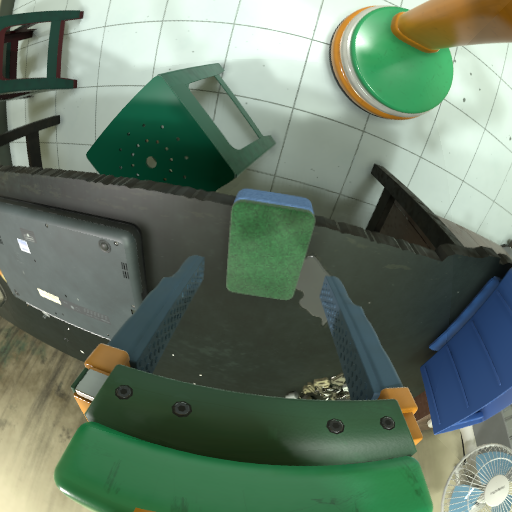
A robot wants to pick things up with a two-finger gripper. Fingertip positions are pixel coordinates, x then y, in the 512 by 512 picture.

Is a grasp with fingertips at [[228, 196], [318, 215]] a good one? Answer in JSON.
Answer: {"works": true}

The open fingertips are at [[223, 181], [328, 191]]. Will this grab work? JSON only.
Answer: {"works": false, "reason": "slips"}

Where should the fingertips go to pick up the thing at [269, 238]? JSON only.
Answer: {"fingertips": [[221, 234], [313, 249]]}

